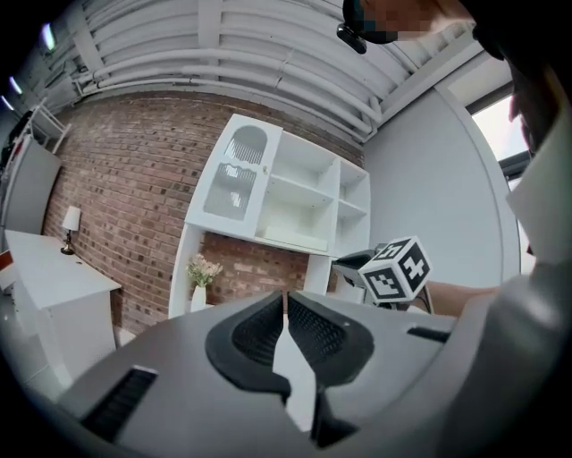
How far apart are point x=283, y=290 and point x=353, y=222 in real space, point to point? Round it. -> Roughly 28 inches
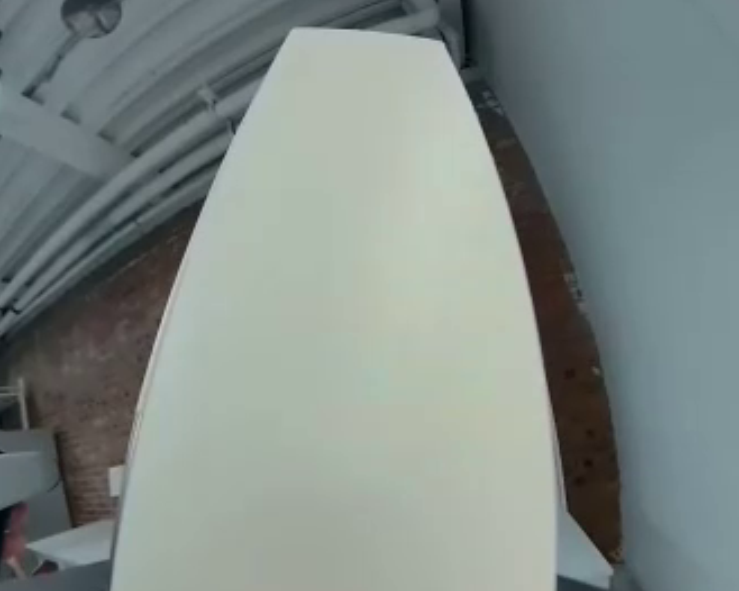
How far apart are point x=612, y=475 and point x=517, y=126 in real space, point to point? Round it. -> Roughly 60 inches
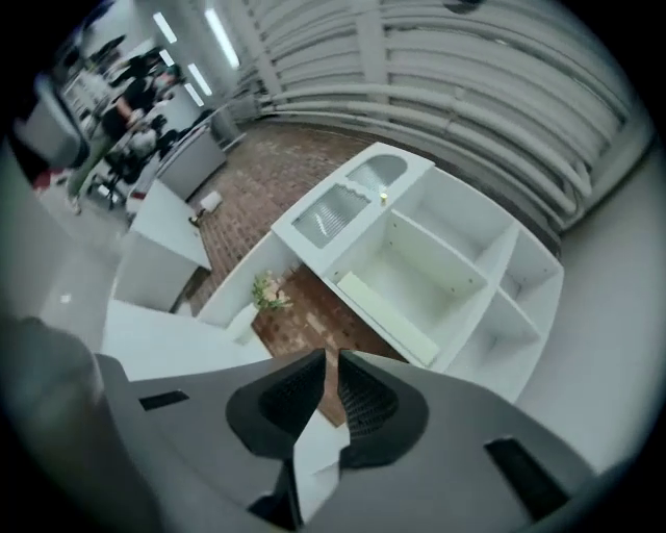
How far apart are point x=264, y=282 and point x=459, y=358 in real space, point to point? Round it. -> Roughly 34 inches
